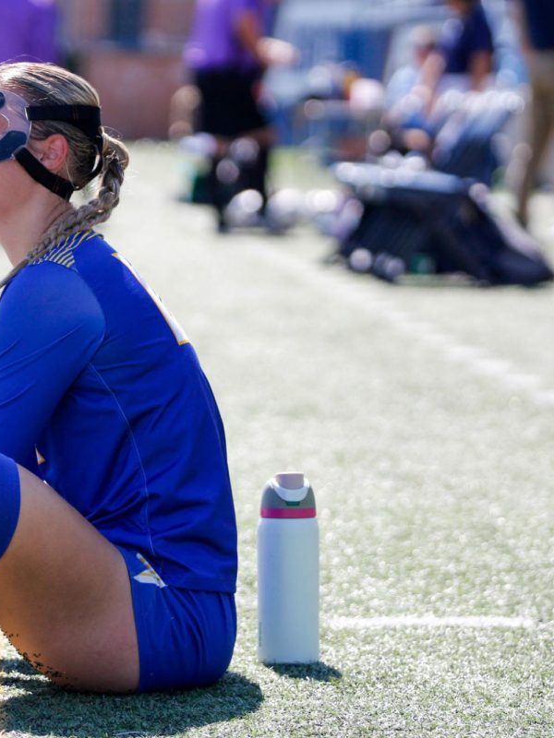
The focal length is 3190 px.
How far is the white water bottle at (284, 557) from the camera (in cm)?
640.6
